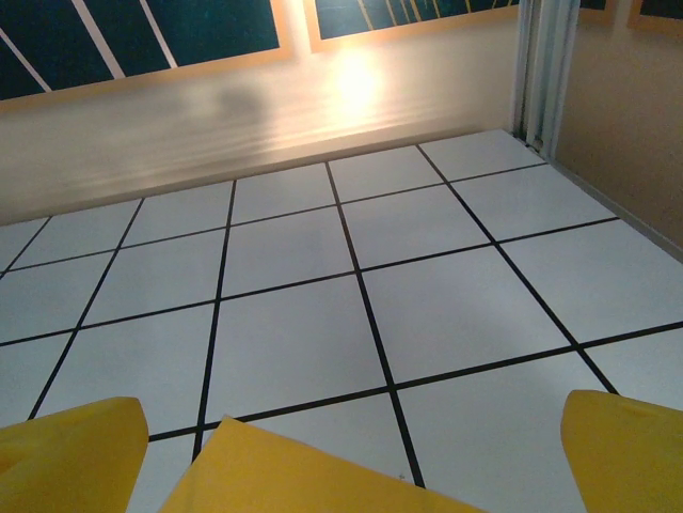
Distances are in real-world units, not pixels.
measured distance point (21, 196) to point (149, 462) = 40.2 centimetres.
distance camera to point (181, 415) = 22.3 centimetres.
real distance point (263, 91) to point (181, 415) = 34.1 centimetres.
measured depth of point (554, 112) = 45.2 centimetres.
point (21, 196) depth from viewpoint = 46.0 centimetres.
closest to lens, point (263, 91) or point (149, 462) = Point (149, 462).
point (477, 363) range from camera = 22.3 centimetres.
